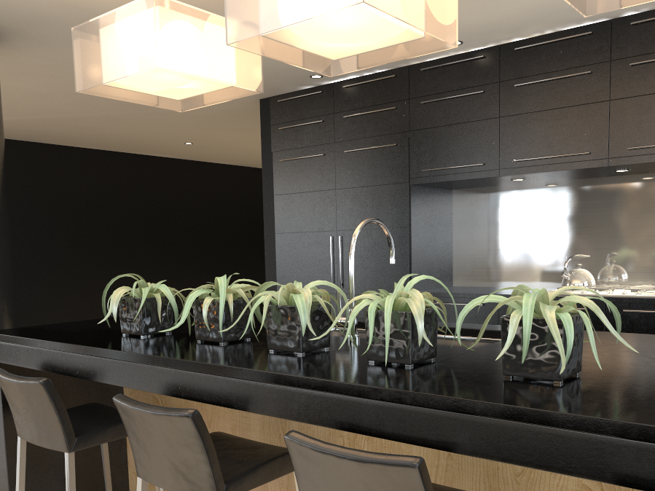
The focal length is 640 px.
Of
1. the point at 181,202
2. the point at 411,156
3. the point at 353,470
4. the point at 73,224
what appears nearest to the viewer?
the point at 353,470

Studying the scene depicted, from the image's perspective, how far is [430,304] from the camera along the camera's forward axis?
5.51 feet

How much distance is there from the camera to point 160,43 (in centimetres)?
240

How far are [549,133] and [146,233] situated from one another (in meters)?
6.23

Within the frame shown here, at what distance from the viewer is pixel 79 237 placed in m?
8.27

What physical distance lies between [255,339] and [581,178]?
3.46 meters

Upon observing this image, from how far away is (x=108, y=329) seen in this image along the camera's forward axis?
2.65m

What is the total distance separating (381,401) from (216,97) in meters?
1.95

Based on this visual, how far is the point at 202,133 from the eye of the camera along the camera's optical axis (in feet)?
25.1

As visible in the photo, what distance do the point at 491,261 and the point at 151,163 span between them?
5.60m

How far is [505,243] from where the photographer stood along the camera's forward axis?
5.23m

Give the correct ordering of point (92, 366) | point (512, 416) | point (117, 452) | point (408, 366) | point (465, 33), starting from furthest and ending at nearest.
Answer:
point (465, 33), point (117, 452), point (92, 366), point (408, 366), point (512, 416)

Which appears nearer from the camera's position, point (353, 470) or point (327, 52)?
point (353, 470)

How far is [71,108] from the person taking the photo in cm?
619

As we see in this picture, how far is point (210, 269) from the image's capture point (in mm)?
9972

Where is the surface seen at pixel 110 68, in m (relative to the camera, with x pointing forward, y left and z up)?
(2.56, 0.83, 0.67)

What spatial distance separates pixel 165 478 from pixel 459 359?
927mm

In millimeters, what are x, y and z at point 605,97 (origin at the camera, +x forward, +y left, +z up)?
(4112, -1716, 908)

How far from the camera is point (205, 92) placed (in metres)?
2.89

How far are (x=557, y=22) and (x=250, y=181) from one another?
709cm

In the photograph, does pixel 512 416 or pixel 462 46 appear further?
pixel 462 46

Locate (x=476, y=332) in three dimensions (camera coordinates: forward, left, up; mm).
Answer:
(2407, -564, -328)
